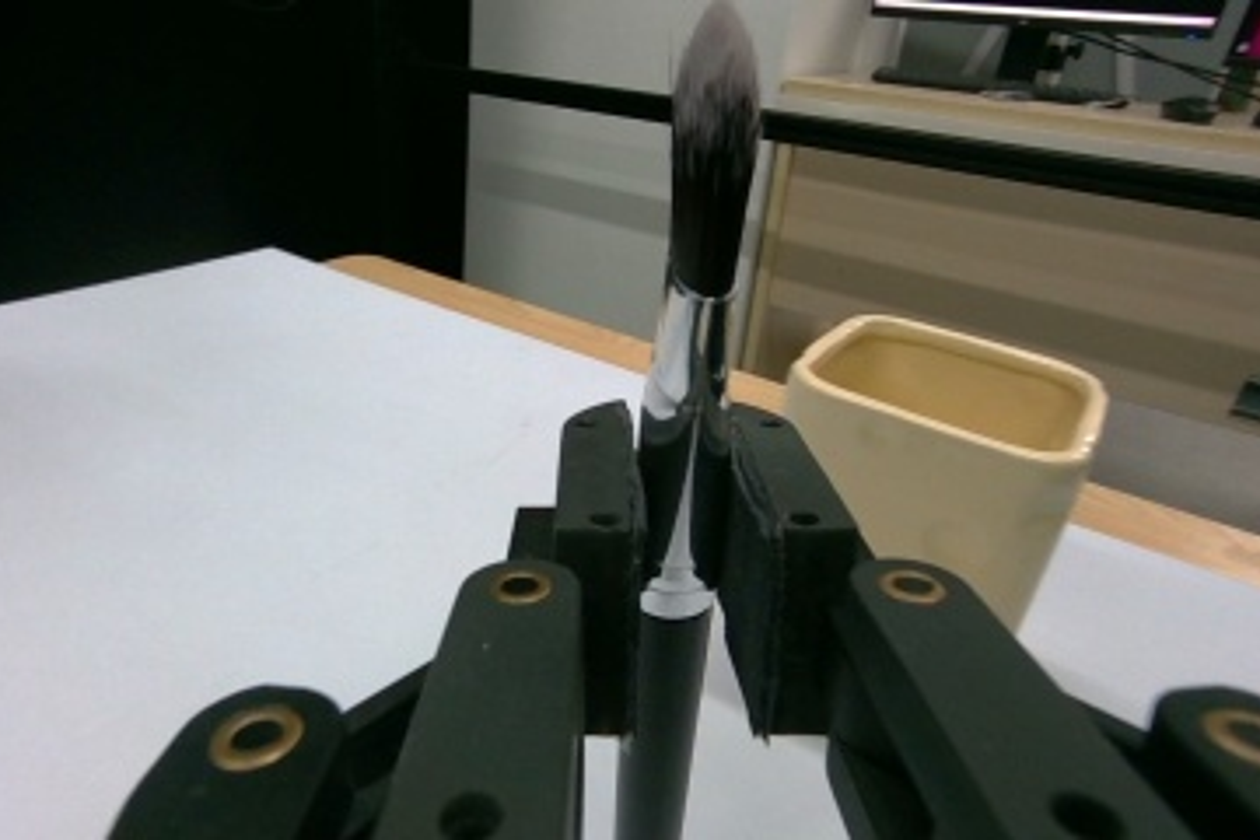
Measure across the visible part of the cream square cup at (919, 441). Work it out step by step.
Actual span ≈ 7.8 cm
Edge pixels: (790, 382), (1070, 510)
Span in pixels = sqrt((1070 - 790)^2 + (510 - 382)^2) = 308 px
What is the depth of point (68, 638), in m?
0.250
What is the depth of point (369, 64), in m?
1.450
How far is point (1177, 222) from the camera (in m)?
1.102
